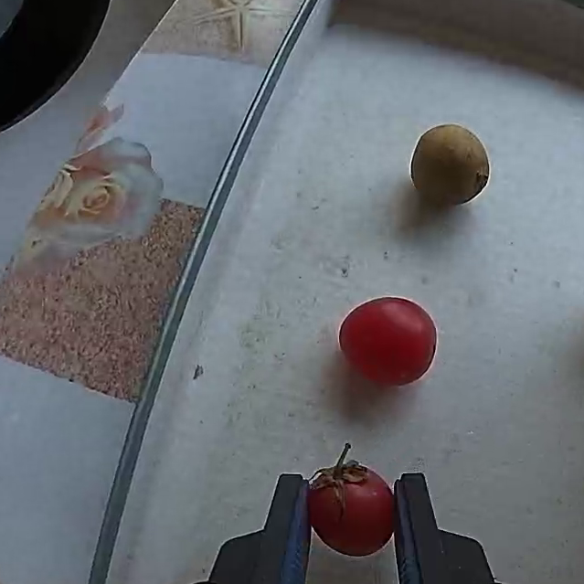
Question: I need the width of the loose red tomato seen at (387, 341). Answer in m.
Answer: Maybe 0.024 m.

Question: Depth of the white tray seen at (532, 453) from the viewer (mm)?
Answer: About 148 mm from the camera.

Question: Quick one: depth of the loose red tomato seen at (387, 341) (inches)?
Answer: Its depth is about 5.3 in.

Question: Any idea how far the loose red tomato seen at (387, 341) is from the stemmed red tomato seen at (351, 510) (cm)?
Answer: approx 4.2 cm

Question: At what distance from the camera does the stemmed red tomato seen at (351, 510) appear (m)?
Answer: It's about 0.113 m away.

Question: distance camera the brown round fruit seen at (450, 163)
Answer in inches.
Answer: Around 5.9 in.

